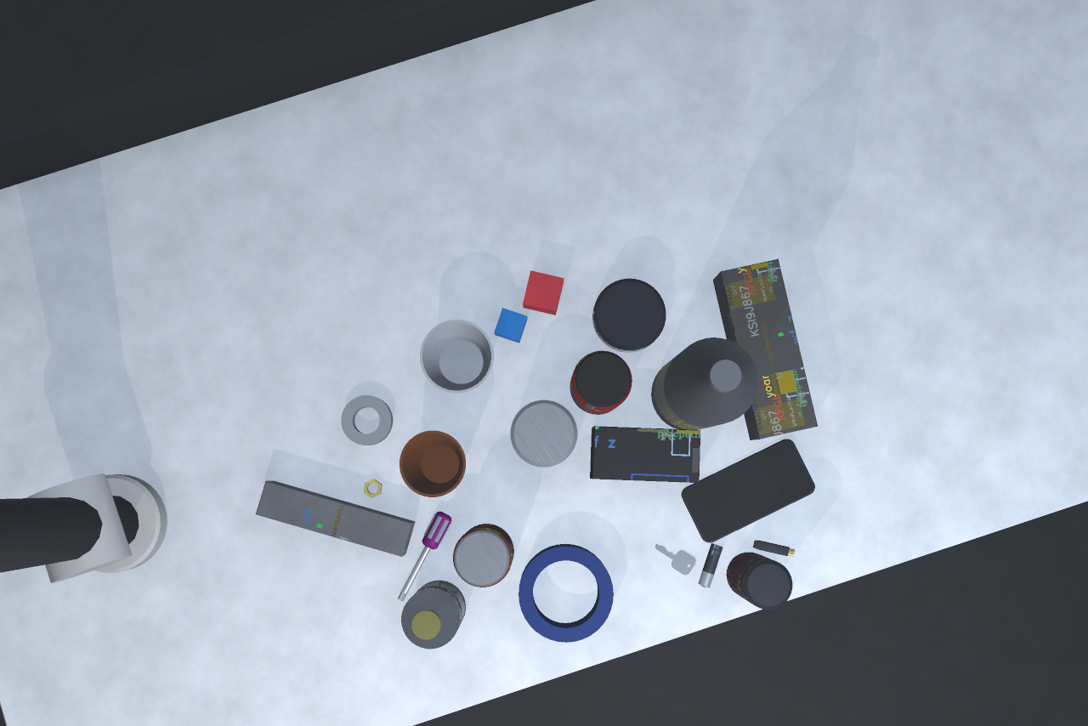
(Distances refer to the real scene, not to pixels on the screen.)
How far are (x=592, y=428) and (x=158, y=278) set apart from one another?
0.547 meters

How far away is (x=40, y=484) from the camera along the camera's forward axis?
1.514 m

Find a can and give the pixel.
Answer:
(543, 433)

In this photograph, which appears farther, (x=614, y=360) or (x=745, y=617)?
(x=745, y=617)

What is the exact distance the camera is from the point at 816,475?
59.75 inches

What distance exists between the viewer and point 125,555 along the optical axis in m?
1.363

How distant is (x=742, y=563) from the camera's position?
4.705 feet

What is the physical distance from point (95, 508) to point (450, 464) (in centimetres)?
39.7

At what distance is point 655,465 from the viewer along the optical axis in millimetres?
1442

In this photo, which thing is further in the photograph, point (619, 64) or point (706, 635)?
point (706, 635)

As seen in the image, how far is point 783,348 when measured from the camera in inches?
57.47

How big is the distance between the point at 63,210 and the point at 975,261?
109.5 centimetres

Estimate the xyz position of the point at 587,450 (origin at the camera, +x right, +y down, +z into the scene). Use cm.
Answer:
(5.2, 10.4, 151.9)

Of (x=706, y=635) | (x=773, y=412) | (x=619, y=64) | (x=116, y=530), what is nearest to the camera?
(x=116, y=530)

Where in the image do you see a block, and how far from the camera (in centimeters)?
[543, 292], 149.4 centimeters

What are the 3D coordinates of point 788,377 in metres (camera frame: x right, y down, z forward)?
(0.277, 0.017, 1.457)

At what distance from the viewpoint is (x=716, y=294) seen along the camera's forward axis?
5.013 ft

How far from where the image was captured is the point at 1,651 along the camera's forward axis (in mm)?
1499

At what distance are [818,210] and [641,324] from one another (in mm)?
261
